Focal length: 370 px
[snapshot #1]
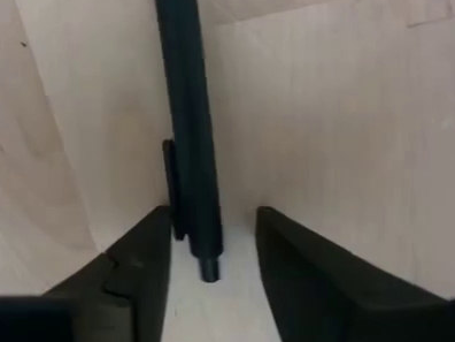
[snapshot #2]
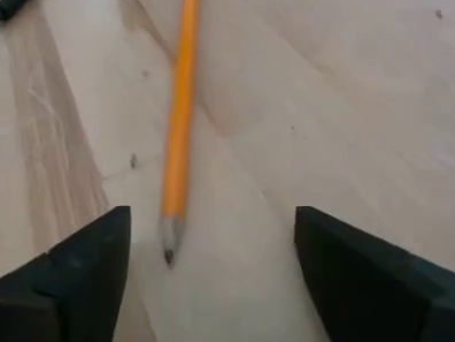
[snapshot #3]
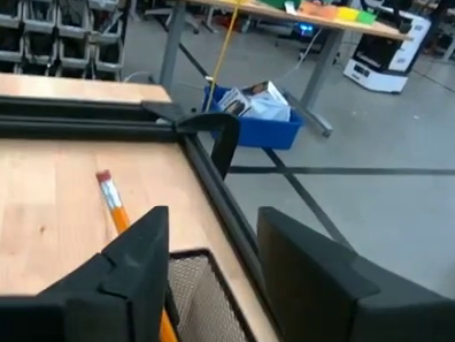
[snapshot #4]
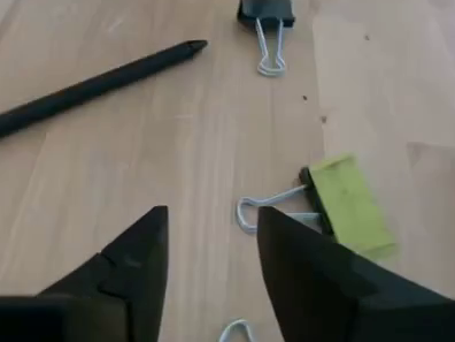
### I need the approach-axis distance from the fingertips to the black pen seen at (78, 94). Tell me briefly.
9.3 centimetres more.

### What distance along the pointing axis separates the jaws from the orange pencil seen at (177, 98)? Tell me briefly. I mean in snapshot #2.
That'd be 5.0 centimetres.

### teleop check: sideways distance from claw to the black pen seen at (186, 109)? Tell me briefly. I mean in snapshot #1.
About 0.8 centimetres to the left, I think.

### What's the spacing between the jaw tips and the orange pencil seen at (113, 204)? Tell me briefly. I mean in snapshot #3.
Around 27.5 centimetres to the orange pencil seen at (113, 204).

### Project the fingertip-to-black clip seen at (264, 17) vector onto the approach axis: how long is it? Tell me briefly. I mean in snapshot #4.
About 14.7 centimetres.

